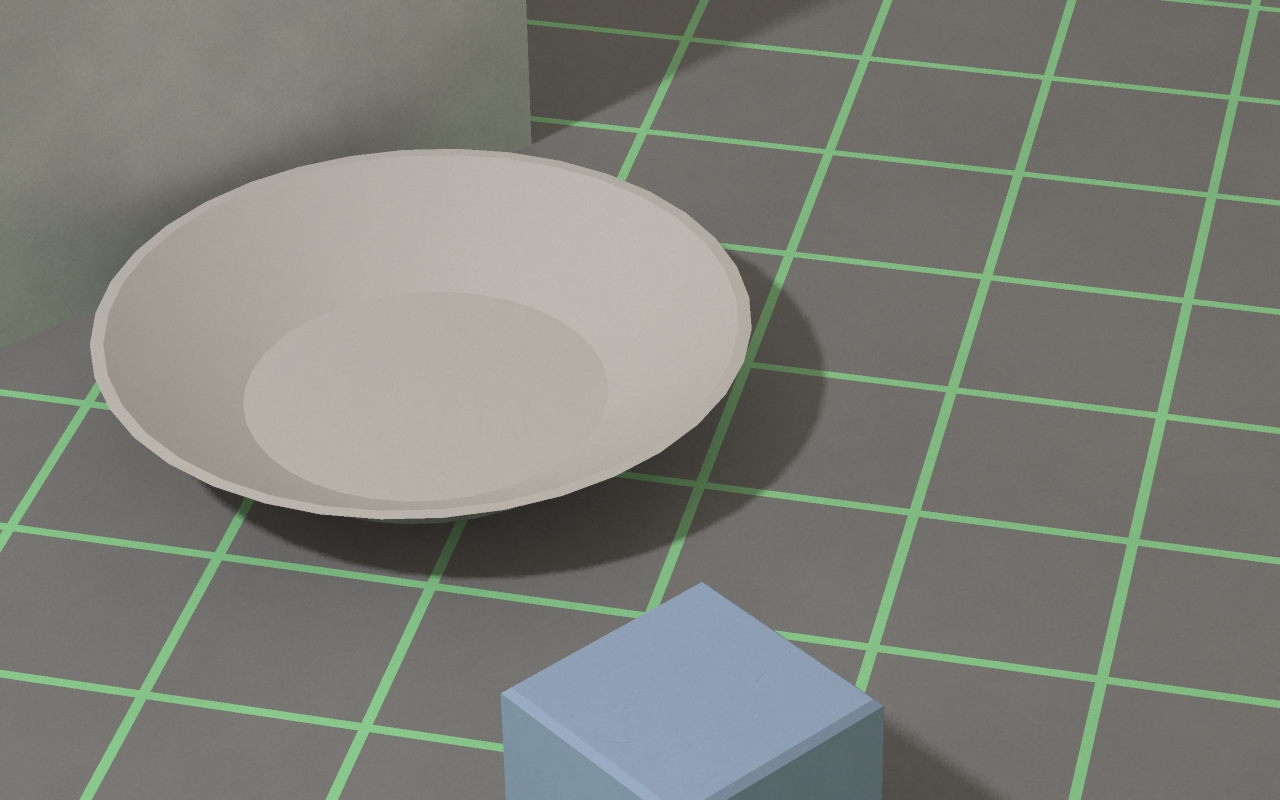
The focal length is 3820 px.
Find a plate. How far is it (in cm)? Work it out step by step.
Location: (420, 334)
Edge pixels: (91, 349), (750, 324)
Size in the image = sqrt((750 - 91)^2 + (349 - 324)^2) = 659 px
Physical size: about 14.8 cm
Distance from the camera = focal length * physical size / size in the image = 3820 * 14.8 / 659 = 85.8 cm
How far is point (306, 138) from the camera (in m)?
0.928
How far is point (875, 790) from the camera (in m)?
0.723
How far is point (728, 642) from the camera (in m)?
0.726
